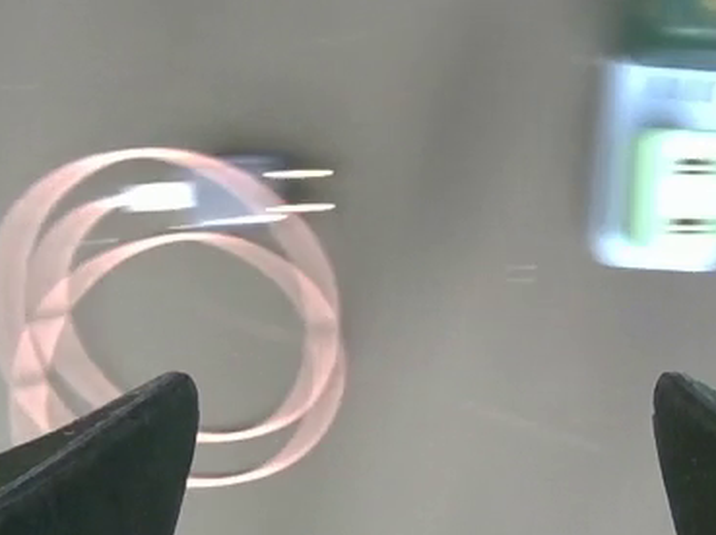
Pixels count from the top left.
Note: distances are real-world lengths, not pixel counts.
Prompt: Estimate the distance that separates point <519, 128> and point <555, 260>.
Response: About 2.1in

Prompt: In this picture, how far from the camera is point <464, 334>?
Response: About 12.2in

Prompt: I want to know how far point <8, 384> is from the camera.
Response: About 13.2in

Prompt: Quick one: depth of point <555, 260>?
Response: About 11.8in

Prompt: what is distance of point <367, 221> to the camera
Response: About 12.1in

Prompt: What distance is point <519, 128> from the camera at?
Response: About 11.6in

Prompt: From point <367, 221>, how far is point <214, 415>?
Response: About 4.1in

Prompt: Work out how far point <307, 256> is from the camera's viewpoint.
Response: About 12.3in

